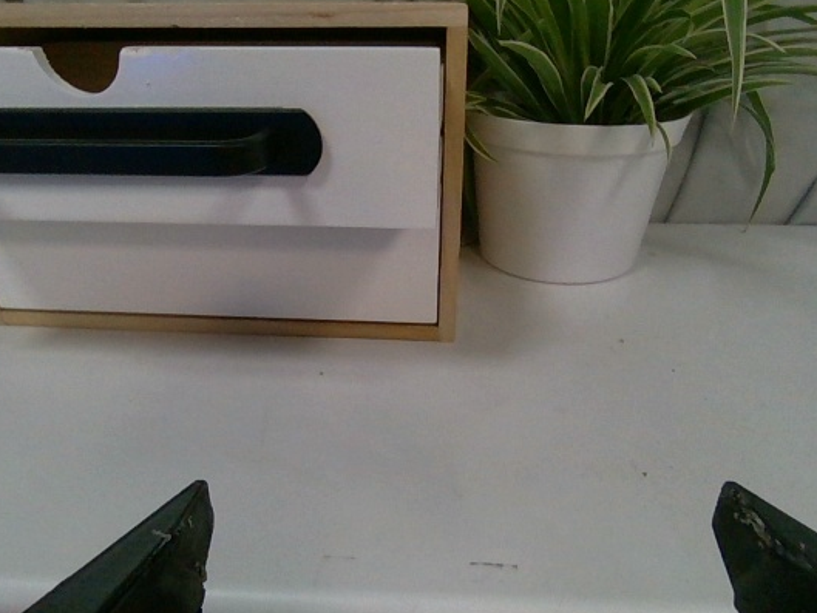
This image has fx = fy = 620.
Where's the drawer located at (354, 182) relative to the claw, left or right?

Left.

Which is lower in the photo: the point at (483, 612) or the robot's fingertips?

The point at (483, 612).

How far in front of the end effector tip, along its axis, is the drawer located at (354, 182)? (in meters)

0.220 m.

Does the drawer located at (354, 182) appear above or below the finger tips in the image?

Above.

